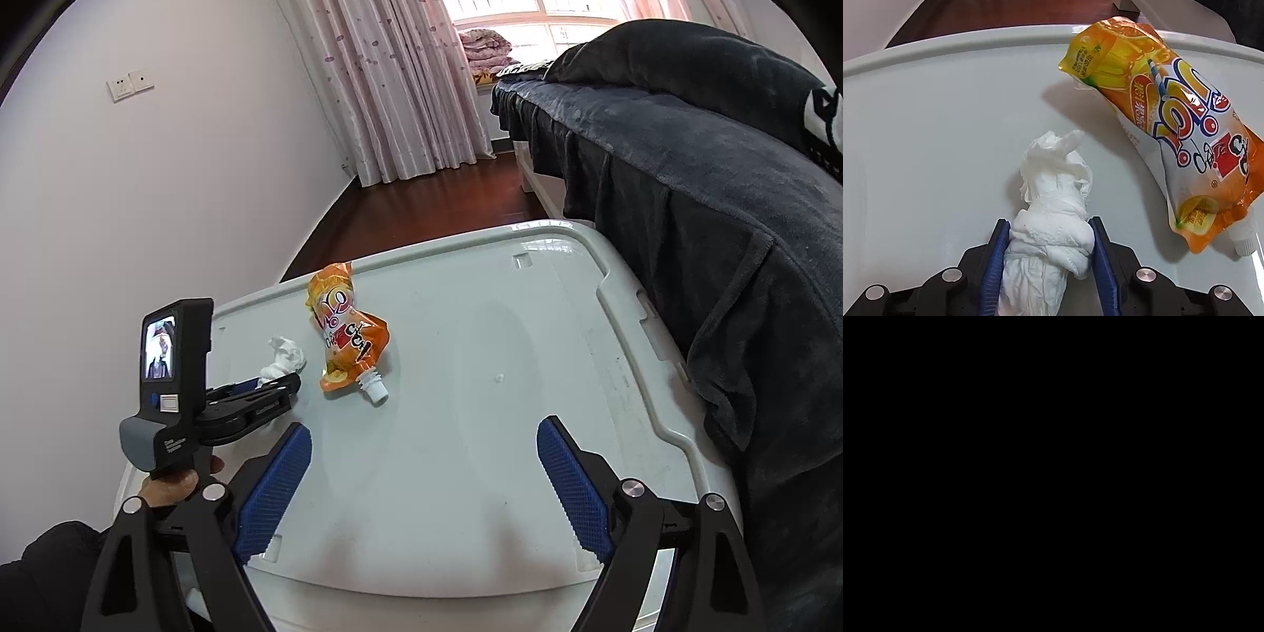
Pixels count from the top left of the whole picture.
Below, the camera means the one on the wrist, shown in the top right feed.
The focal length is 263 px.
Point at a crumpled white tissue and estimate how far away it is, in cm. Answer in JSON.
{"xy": [1049, 228], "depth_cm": 9.7}
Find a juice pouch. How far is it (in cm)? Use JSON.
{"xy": [1171, 126], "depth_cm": 11.6}
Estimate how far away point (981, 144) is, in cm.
15.5
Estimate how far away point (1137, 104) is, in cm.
12.7
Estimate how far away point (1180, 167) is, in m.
0.115
